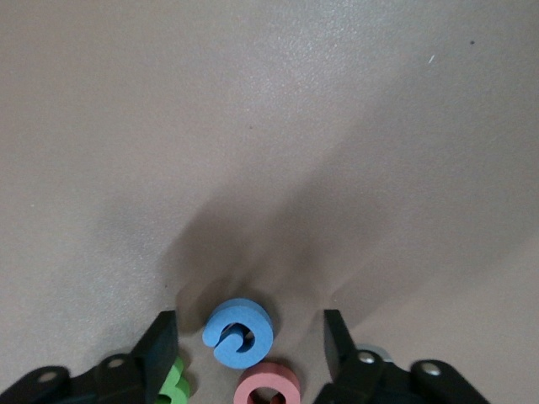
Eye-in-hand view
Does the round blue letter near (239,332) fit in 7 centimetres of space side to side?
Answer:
yes
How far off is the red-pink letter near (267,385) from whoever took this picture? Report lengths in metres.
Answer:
about 0.158 metres
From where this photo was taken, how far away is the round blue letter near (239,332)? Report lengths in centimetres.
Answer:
about 15.6 centimetres
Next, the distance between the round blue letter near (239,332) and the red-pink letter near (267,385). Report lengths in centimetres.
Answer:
about 3.0 centimetres
